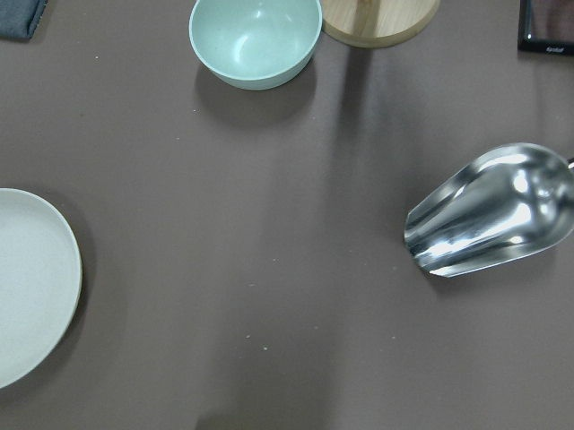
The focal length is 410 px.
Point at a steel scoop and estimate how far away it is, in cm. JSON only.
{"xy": [505, 210], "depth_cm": 36.2}
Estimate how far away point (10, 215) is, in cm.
44.0
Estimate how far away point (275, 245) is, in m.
0.406
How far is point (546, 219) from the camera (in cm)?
35.3
